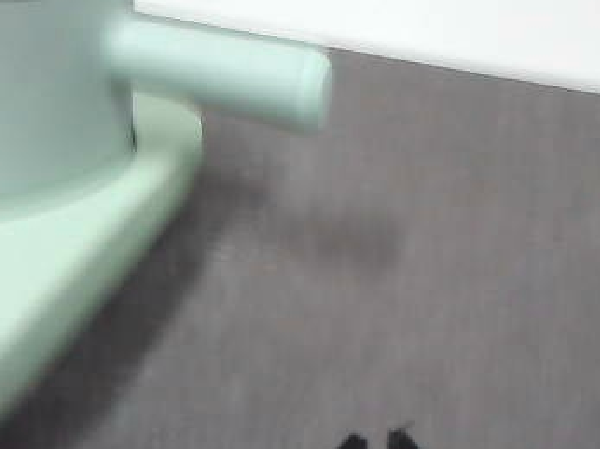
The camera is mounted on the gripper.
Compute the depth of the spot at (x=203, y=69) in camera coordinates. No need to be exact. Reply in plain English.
The spot at (x=203, y=69) lies at roughly 0.30 m from the camera.
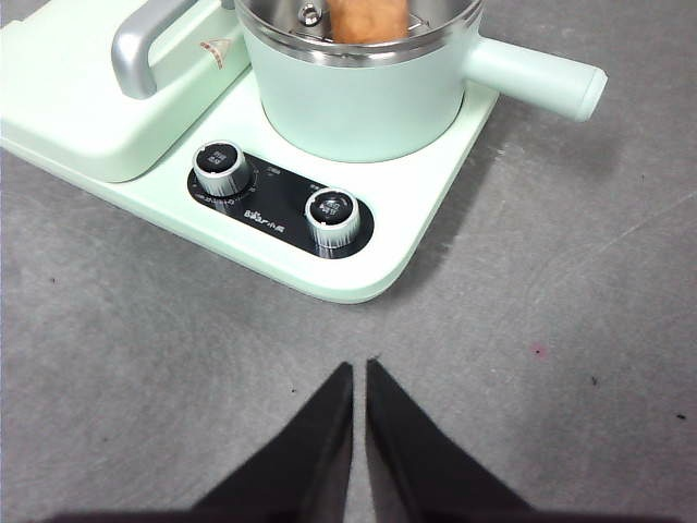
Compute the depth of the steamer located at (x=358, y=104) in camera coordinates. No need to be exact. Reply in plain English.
The steamer located at (x=358, y=104) lies at roughly 0.30 m from the camera.
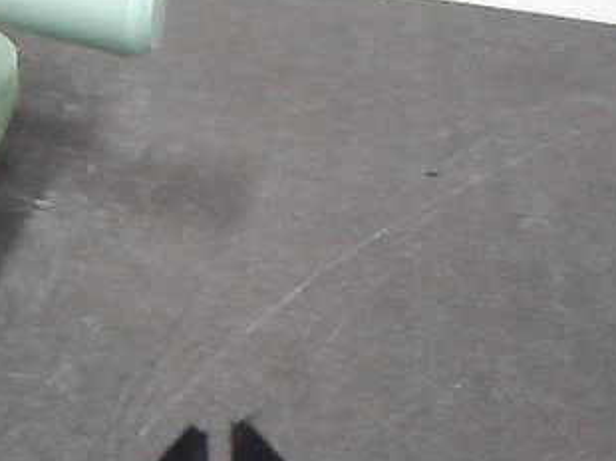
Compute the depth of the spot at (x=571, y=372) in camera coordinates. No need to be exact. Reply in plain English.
The spot at (x=571, y=372) lies at roughly 0.34 m from the camera.
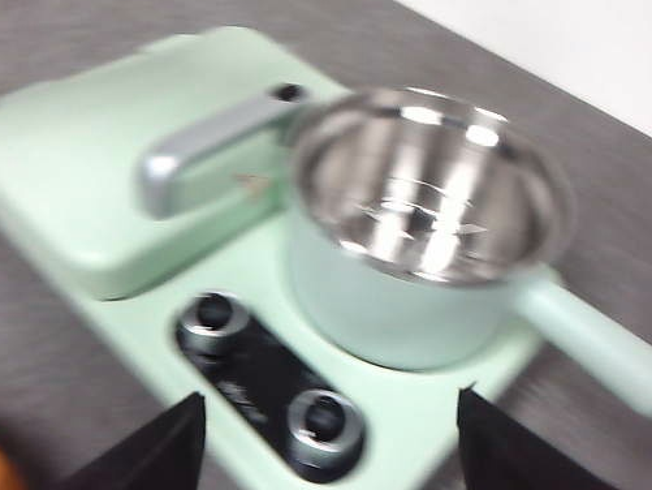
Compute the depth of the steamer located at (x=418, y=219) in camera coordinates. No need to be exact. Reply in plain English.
The steamer located at (x=418, y=219) lies at roughly 0.39 m from the camera.
